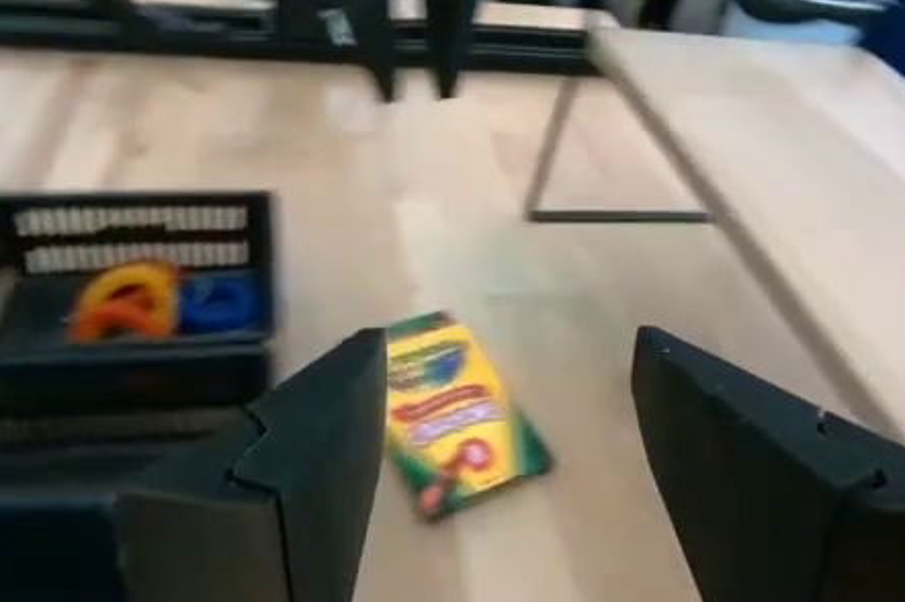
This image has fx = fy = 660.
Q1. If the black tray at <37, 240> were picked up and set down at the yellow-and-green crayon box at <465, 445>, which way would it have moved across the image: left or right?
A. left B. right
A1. B. right

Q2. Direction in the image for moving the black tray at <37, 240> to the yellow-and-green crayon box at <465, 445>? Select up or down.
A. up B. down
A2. B. down

